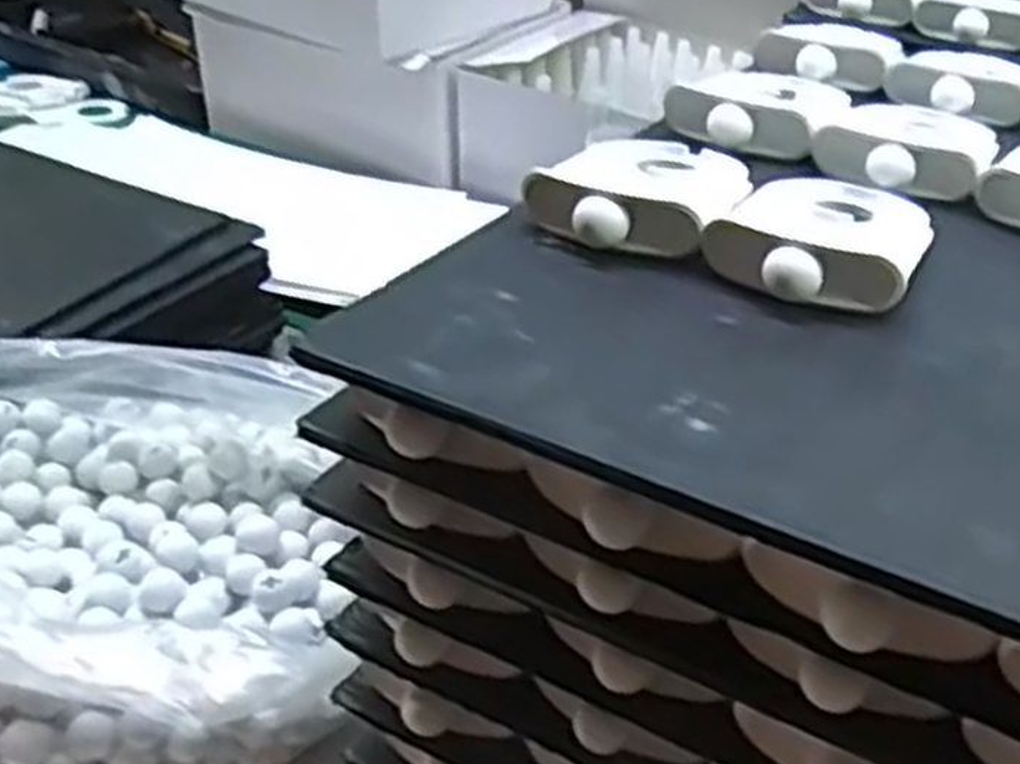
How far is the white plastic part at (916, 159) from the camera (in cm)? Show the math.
Opposite edges: (819, 128), (987, 171)
True size ≈ 6.3 cm
Size in pixels = √((987 - 819)² + (171 - 128)²) = 173 px
Focal length ≈ 1170 px
Distance from the camera = focal length × true size / size in pixels = 1170 × 6.3 / 173 = 42.6 cm
